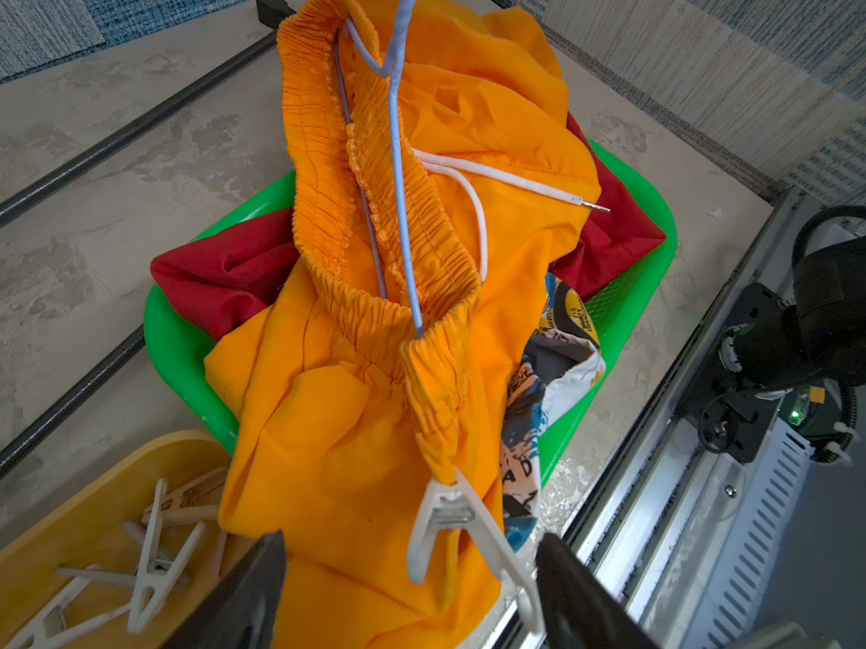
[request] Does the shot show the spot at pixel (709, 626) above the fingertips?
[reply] no
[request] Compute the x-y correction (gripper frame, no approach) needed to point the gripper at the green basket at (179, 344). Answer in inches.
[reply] left 5.5, down 1.0
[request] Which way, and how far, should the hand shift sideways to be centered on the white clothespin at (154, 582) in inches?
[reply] left 6.2
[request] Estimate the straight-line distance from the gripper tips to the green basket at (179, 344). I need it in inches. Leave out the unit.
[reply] 7.4
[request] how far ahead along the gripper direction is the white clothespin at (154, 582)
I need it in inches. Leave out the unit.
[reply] 2.6
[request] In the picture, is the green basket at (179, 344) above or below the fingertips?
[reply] above
